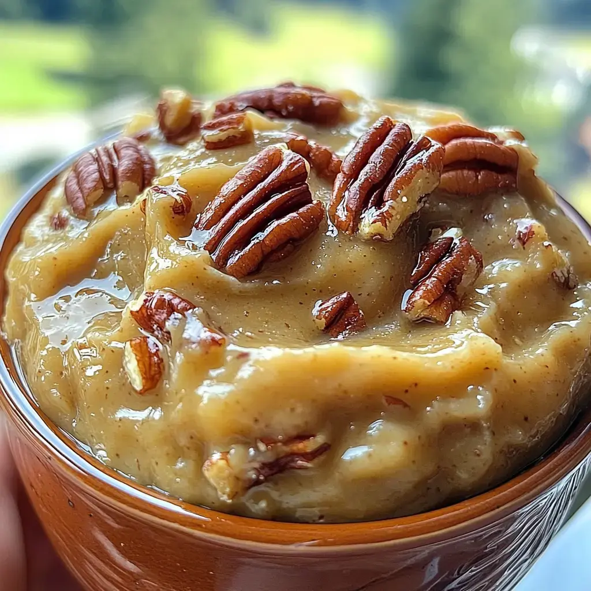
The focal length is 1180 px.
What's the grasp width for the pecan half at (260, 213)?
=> 1.5 cm.
